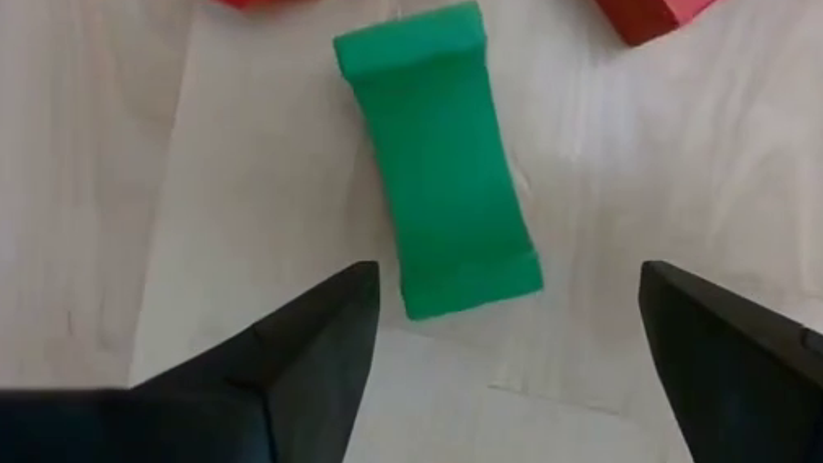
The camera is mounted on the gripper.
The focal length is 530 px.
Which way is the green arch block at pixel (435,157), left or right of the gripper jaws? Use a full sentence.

With the gripper as reference, the green arch block at pixel (435,157) sits to the left.

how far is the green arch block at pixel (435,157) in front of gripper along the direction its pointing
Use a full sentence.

Ignoring sideways offset, the green arch block at pixel (435,157) is ahead of the fingertips along the tool axis by 1.5 cm.

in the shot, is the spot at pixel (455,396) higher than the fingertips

No.

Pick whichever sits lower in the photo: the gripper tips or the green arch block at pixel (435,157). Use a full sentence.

The gripper tips are lower in the photo.

